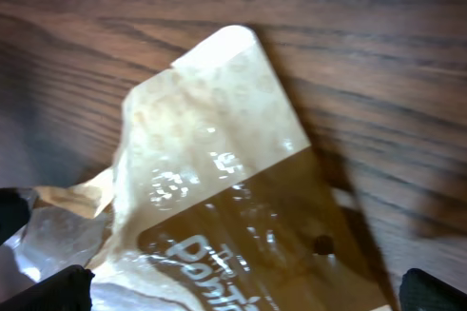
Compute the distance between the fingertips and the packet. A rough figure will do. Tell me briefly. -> The gap is 0.02 metres.
